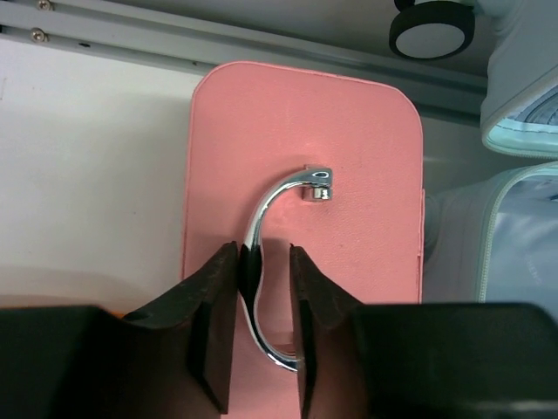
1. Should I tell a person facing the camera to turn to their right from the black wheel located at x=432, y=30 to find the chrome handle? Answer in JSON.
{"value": "yes"}
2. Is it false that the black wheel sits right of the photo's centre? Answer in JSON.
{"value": "no"}
